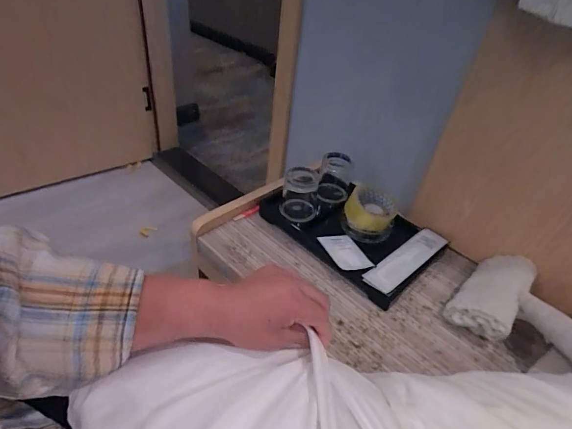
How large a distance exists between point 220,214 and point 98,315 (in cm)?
45.7

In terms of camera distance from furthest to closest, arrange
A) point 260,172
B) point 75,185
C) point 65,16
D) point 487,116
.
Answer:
1. point 260,172
2. point 75,185
3. point 65,16
4. point 487,116

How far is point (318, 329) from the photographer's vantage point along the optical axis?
1.108 feet

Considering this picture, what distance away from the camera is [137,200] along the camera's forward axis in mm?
1480

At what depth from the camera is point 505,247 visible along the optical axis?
70.0 centimetres

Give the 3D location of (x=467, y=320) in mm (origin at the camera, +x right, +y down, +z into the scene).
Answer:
(291, 170, 587)

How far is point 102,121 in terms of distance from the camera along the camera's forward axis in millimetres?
1368

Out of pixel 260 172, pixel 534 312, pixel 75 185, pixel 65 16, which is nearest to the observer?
pixel 534 312

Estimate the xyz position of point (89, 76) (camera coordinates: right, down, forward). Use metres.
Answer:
(-0.682, -0.477, 1.291)

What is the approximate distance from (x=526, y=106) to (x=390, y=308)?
398mm

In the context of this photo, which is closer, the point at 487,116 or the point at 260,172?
the point at 487,116

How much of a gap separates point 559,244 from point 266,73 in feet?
6.761

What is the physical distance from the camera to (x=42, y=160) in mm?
1386

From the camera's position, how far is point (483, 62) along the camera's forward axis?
630 mm

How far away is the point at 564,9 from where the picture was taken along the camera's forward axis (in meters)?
0.428

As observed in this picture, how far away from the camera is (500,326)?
21.88 inches

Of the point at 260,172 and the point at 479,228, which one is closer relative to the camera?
the point at 479,228

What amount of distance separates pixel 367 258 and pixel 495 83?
36.6 cm

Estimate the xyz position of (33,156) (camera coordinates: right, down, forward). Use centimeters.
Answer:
(-94.1, -21.6, 137.7)

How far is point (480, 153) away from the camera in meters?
0.672

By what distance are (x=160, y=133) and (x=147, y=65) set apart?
0.331 metres

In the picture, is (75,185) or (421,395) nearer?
(421,395)

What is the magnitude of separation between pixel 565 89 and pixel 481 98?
0.117 meters
